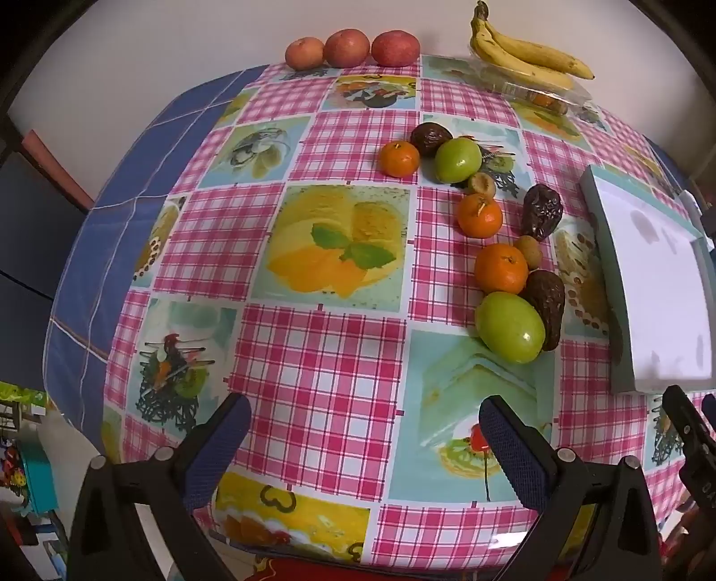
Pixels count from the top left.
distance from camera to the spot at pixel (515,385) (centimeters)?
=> 16.6
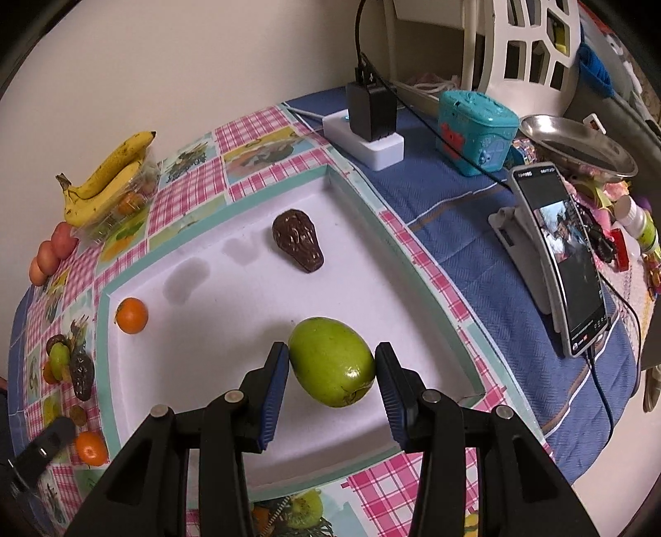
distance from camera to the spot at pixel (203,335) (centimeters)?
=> 19.4
